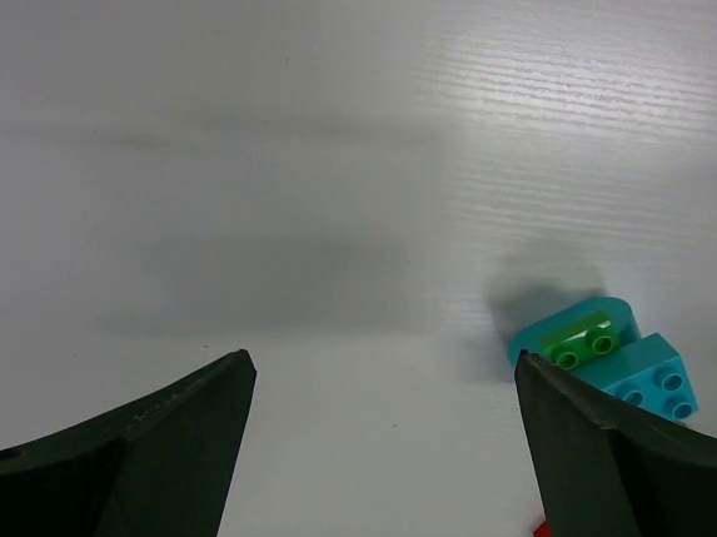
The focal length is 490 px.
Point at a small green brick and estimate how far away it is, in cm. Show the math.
Position in the image: (591, 338)
Edges: (571, 325), (588, 361)
Size in pixels = √((588 − 571)² + (361 − 325)²) = 40 px
Actual size ≈ 1.7 cm
Distance from the camera = focal length × actual size ÷ size in pixels = 490 × 1.7 ÷ 40 = 20.8 cm
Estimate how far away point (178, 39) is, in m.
0.198
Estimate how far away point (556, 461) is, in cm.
11.3
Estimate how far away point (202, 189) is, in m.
0.224
